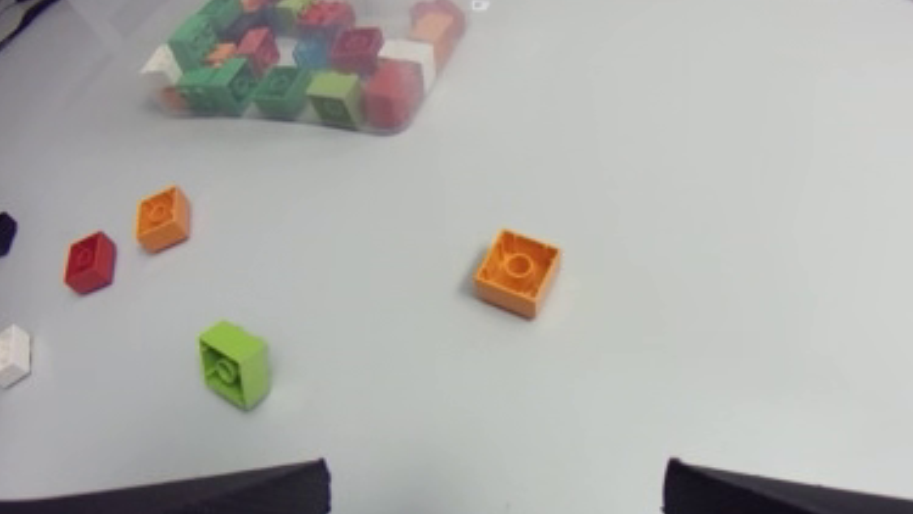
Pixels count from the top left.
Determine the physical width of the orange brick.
35 mm
